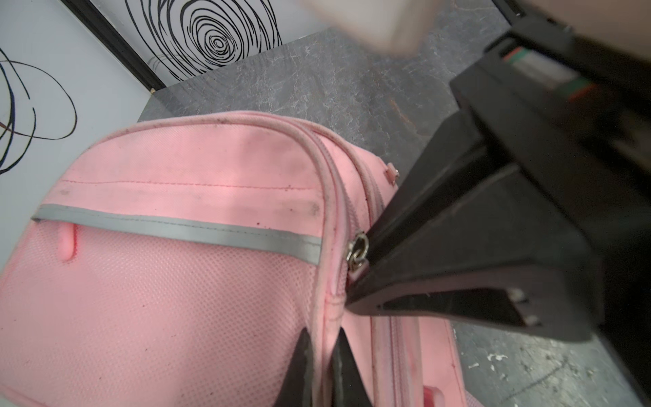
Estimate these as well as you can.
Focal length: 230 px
> What distance is point (86, 187) from the camera at?
The camera sees point (86, 187) at a depth of 14.9 centimeters.
> depth from camera for point (143, 240)
Seen from the camera, point (143, 240) lies at a depth of 13.0 centimeters.
> Which lies at a shorter distance from the camera: point (222, 168) or point (337, 291)?
From the camera's viewpoint, the closer of point (222, 168) and point (337, 291) is point (337, 291).
> 25 centimeters: is point (209, 217) farther than that from the camera? Write 1 for yes and 0 for no.
0
